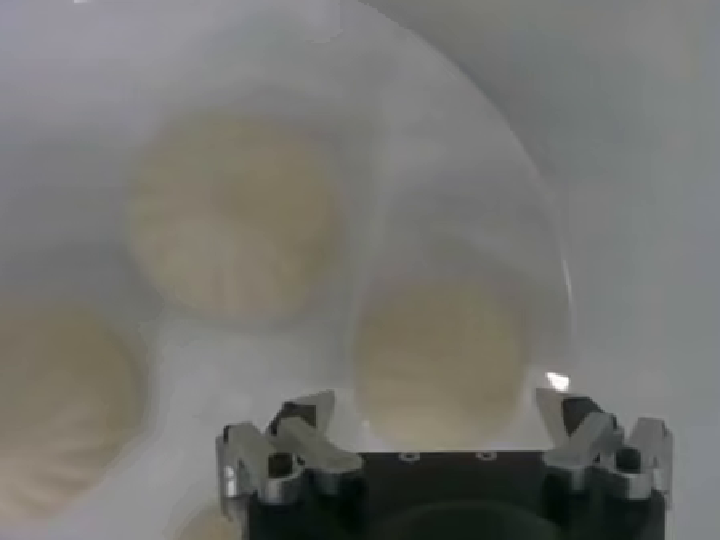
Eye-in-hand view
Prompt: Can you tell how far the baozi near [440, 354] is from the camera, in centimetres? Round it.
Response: 25 centimetres

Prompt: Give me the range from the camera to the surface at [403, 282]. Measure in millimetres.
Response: 243 millimetres

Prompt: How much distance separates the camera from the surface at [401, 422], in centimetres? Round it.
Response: 26 centimetres

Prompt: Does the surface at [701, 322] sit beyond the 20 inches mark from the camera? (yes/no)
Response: no

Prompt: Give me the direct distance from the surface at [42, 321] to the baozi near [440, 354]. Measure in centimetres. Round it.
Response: 16 centimetres

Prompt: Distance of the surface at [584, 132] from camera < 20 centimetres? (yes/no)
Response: no

